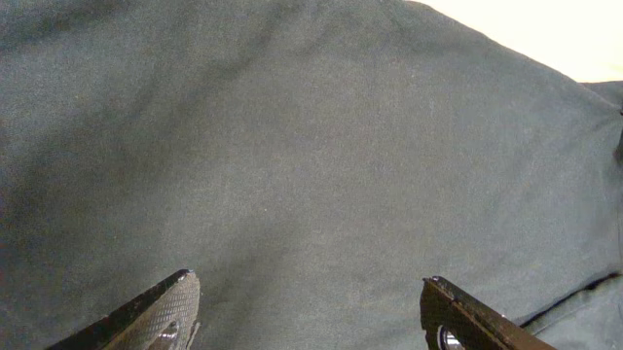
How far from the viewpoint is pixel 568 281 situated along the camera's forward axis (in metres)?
0.322

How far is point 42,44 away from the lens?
0.144 metres

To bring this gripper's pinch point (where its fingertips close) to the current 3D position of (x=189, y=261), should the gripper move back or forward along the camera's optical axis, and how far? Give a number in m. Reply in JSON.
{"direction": "forward", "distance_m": 0.072}

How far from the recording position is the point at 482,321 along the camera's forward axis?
0.066 m

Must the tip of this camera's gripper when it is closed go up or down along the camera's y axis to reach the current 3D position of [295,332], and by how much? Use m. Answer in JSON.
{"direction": "down", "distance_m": 0.061}

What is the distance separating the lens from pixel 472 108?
0.905 ft

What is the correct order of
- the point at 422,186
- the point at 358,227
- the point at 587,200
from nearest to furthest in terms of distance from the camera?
the point at 358,227 → the point at 422,186 → the point at 587,200

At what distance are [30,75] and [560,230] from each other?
0.434 m

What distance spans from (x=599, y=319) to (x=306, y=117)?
1.318 ft

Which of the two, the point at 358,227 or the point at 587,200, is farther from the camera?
the point at 587,200

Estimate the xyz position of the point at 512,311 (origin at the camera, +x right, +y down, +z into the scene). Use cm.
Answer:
(17.9, 12.2, 28.2)

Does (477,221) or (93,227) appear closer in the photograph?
(93,227)

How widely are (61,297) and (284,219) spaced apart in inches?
4.43

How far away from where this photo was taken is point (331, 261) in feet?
0.667

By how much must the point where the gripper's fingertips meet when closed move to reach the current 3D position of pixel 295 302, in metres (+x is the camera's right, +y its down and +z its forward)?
(-0.010, 0.043, 0.096)

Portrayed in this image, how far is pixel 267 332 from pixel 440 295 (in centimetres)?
12.9

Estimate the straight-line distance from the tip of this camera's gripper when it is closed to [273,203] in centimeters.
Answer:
9.8

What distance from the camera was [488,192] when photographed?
277 millimetres

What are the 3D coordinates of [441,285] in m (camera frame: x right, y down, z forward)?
(0.035, 0.030, 0.085)

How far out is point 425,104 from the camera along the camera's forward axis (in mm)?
251

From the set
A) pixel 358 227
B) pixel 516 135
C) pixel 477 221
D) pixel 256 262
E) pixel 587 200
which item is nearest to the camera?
pixel 256 262

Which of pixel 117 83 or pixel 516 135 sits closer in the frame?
pixel 117 83

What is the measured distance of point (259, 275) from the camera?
0.599 feet

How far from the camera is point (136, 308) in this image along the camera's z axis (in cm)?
6.7

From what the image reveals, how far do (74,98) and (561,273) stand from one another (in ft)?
1.392

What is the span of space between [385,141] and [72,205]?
0.189 metres

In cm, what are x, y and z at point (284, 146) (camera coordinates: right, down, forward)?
(-1.7, -1.8, 19.5)
